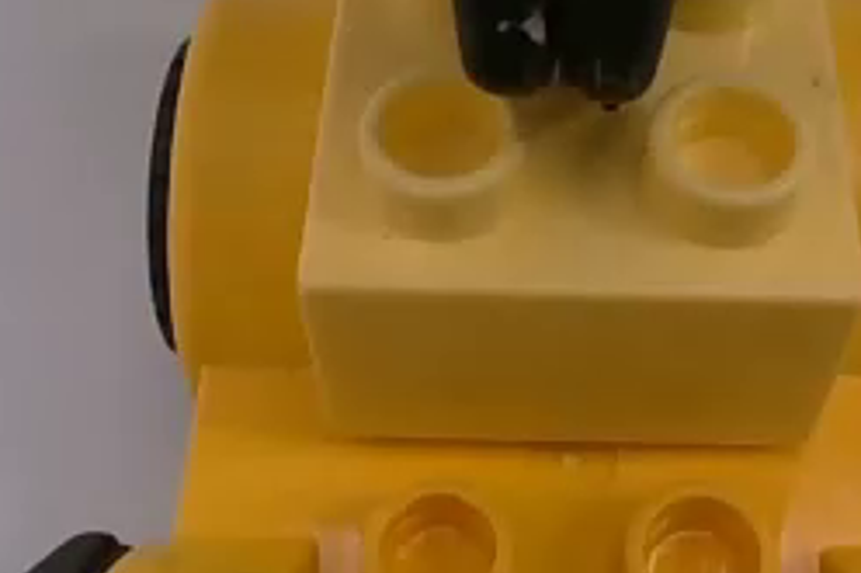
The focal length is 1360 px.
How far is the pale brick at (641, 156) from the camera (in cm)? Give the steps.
Real size ≈ 3.2 cm
Opposite edges: (316, 150), (843, 160)
Apparent size = √((843 − 316)² + (160 − 150)²) = 527 px
Depth = focal length × real size / apparent size = 1360 × 3.2 / 527 = 8.3 cm
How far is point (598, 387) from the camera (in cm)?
8.5
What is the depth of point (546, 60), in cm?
8.0
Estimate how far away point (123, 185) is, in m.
0.13
